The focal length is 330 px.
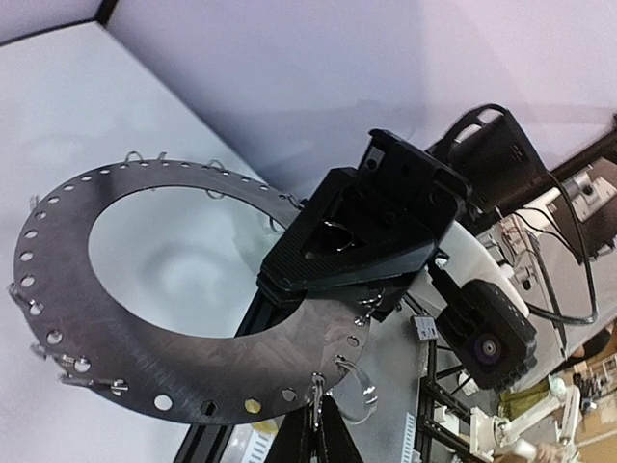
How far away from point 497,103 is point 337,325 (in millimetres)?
639

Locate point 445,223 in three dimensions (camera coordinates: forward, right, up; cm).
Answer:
(14.9, 7.0, 0.5)

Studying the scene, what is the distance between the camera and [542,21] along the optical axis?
41.9 centimetres

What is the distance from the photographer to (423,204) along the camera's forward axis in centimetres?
15.6

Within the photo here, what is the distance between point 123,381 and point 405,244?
124mm

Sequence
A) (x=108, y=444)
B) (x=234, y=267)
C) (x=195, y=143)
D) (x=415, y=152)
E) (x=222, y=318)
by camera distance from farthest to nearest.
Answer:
1. (x=195, y=143)
2. (x=234, y=267)
3. (x=222, y=318)
4. (x=108, y=444)
5. (x=415, y=152)

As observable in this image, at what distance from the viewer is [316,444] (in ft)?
0.230

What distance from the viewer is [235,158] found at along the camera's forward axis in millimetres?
704

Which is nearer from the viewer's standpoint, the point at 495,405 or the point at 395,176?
the point at 395,176

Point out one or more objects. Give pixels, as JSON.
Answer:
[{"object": "keyring", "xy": [118, 386]}]

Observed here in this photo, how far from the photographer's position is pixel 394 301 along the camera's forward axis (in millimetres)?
161

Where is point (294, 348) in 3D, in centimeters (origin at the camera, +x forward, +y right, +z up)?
(10.1, -0.2, -3.7)

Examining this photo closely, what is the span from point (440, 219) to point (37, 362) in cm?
42.5

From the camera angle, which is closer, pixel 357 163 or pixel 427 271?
pixel 427 271

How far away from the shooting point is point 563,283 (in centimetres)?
105.8

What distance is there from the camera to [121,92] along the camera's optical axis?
560 millimetres

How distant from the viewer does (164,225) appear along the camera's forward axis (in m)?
0.502

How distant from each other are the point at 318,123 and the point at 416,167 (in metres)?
0.546
